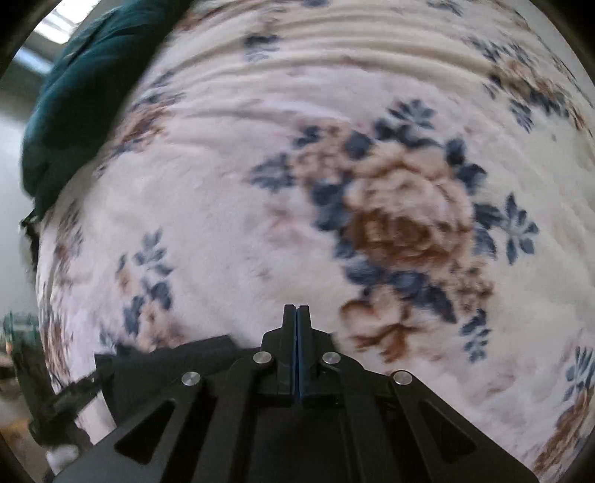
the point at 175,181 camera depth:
0.220 m.
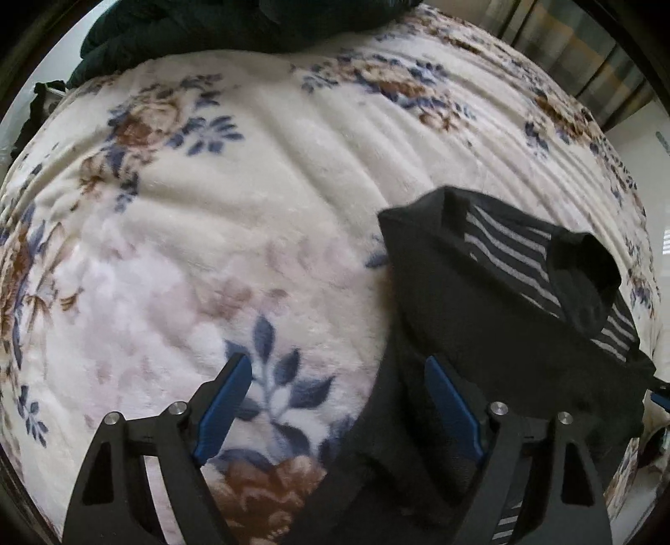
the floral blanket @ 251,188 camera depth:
0.171 m.
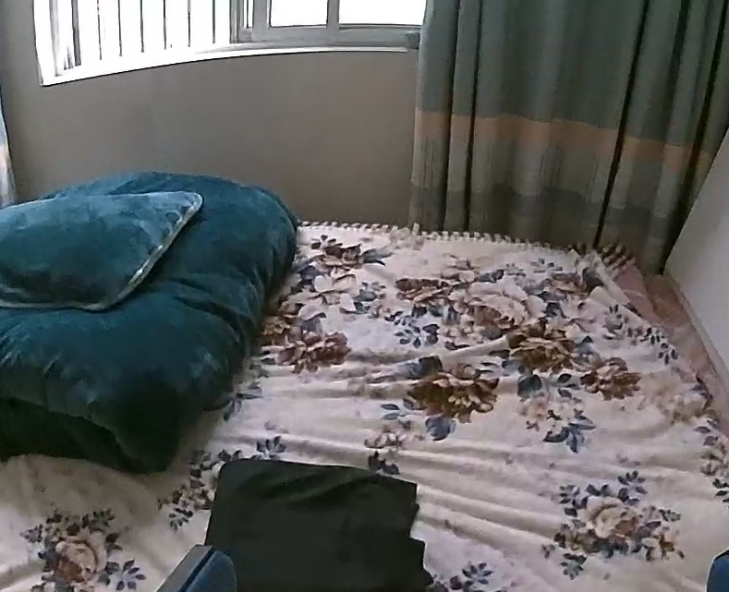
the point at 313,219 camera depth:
1.827 m.
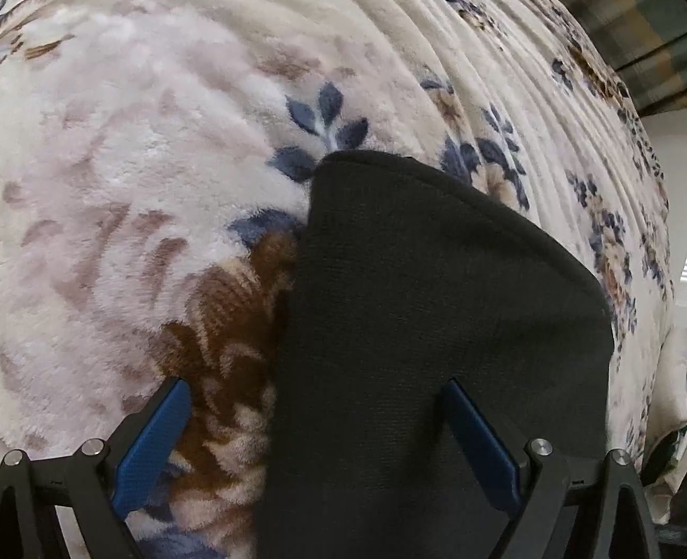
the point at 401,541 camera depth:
0.106 m.
